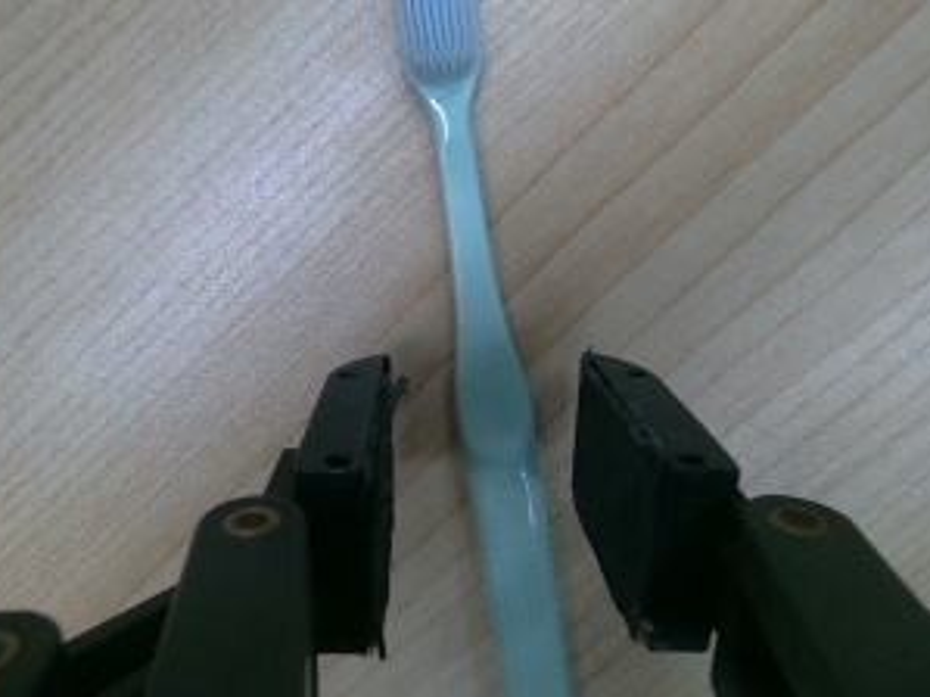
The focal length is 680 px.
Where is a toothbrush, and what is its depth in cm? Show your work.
Location: (489, 387)
Edges: (454, 378), (521, 367)
Size in pixels = sqrt((521 - 454)**2 + (378 - 367)**2) = 68 px
Real size ~ 1.1 cm
Depth = focal length * real size / size in pixels = 680 * 1.1 / 68 = 11.0 cm
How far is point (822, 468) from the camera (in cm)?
11.9
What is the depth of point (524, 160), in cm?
10.8
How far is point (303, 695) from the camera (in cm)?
5.0
